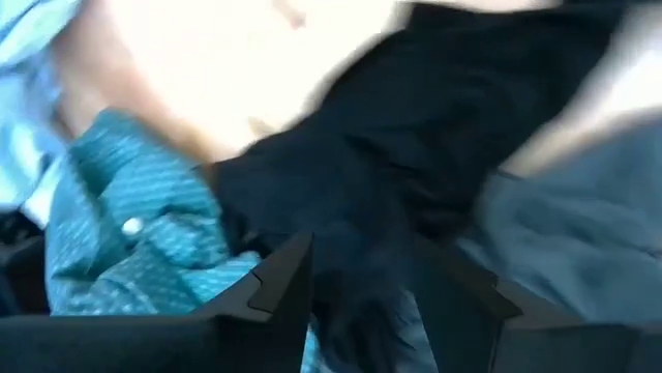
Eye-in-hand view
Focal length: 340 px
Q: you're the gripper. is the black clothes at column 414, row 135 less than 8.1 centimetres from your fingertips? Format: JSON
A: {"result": false}
